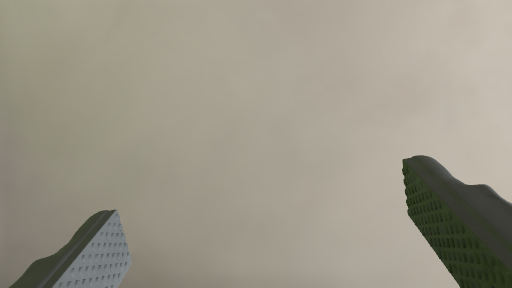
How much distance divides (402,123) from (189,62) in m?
0.365

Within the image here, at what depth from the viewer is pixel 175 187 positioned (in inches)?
31.85

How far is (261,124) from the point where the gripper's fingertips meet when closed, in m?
0.602

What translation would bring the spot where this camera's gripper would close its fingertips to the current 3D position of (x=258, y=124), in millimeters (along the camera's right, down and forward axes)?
(2, -59, 599)

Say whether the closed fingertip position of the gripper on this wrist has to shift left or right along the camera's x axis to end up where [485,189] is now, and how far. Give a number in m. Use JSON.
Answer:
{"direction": "right", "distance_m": 0.063}

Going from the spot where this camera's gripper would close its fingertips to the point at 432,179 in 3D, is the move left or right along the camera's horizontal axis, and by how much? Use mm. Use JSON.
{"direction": "right", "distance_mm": 54}

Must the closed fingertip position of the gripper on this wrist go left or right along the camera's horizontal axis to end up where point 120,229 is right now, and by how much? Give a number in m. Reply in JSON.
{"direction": "left", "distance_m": 0.055}

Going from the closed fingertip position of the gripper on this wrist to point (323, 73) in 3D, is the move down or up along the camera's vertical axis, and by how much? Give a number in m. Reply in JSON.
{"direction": "up", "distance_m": 0.141}

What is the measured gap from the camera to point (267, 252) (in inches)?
33.06

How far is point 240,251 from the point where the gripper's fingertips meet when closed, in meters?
0.676

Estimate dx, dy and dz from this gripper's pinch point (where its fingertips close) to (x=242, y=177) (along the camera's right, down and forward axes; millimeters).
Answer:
(-25, 31, 621)

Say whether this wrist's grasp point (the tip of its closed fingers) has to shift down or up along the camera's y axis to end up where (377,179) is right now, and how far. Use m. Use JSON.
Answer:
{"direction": "down", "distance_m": 0.034}

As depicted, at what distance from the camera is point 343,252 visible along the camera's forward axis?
0.840 m

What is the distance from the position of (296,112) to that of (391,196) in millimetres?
223

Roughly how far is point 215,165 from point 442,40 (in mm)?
421

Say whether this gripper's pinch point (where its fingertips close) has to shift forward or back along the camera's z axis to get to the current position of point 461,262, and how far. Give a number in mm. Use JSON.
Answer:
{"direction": "back", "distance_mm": 56}

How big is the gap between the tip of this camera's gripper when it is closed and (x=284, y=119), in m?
0.602

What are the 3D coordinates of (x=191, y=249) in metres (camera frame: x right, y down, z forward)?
(-0.115, 0.188, 0.838)

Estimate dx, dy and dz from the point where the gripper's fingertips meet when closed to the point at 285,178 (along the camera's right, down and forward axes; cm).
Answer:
(4.8, 3.2, 62.2)

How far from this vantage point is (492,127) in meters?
0.786
